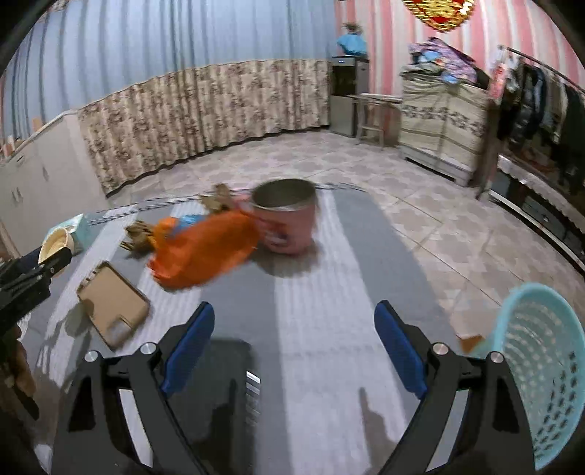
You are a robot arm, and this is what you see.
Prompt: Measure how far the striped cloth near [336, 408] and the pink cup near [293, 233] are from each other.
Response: 17.1cm or so.

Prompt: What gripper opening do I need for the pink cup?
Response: It measures about 6.4cm.

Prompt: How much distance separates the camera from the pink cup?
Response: 23.4cm or so.

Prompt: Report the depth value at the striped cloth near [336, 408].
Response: The camera is 13.3cm from the striped cloth near [336, 408].

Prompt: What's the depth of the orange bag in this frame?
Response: 24.2cm, roughly.

